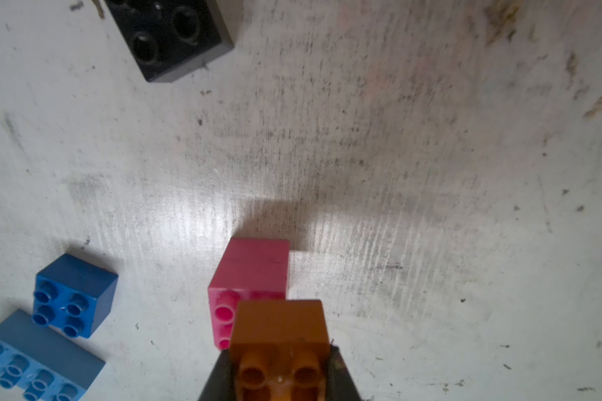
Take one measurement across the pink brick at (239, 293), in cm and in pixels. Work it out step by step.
Actual size ≈ 3.1 cm
Edges: (208, 291), (285, 297)
Size in the image = sqrt((285 - 208)^2 + (297 - 291)^2) = 77 px
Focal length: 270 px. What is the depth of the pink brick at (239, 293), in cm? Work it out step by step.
Depth = focal length * actual size / size in the image = 270 * 3.1 / 77 = 10.9 cm
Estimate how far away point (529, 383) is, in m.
0.171
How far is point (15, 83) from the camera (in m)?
0.119
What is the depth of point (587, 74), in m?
0.108
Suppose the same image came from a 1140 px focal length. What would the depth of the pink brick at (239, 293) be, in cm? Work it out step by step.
Depth = focal length * actual size / size in the image = 1140 * 3.1 / 77 = 45.9 cm
